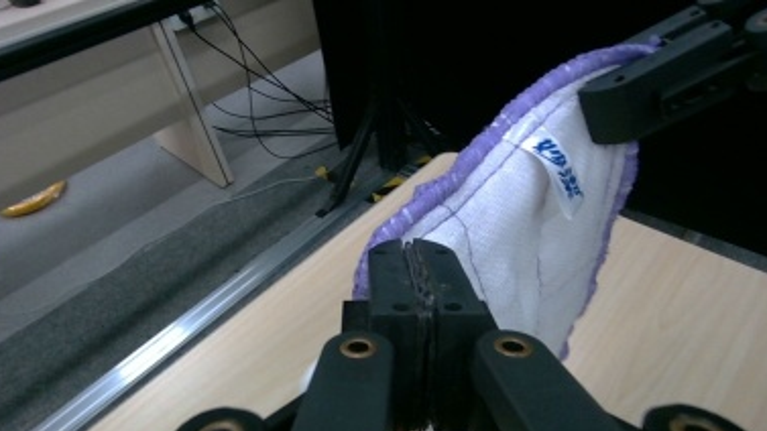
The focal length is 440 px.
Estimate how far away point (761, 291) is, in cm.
43.1
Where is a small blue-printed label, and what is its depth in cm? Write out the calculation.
Location: (542, 145)
Opposite edges: (533, 134), (579, 206)
Size in the image = √((579 − 533)² + (206 − 134)²) = 85 px
Real size ≈ 2.6 cm
Depth = focal length × real size ÷ size in the image = 440 × 2.6 ÷ 85 = 13.5 cm
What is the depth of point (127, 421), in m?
0.417
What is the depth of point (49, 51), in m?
0.799
